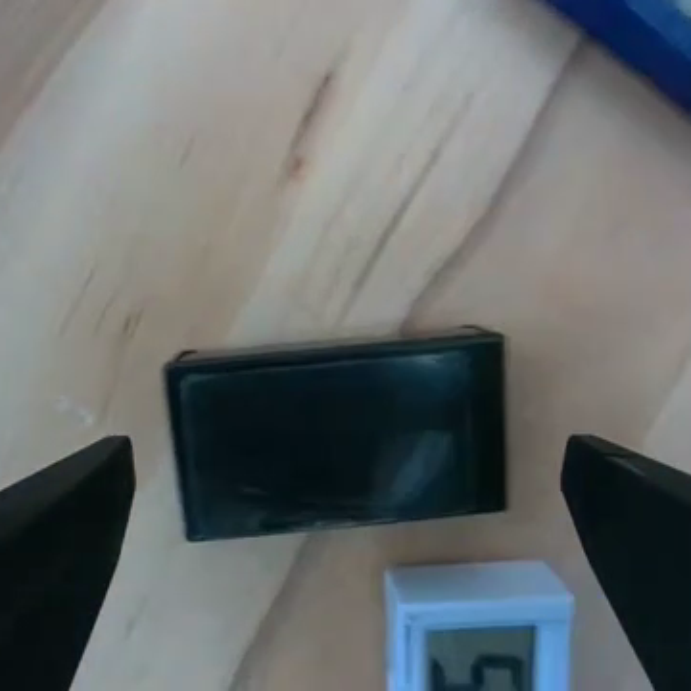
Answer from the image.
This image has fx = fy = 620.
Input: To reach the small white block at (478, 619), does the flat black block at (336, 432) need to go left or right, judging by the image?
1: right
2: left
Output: 1
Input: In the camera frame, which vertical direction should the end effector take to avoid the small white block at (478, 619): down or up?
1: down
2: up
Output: 2
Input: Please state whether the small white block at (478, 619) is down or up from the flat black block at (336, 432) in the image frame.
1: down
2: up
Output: 1
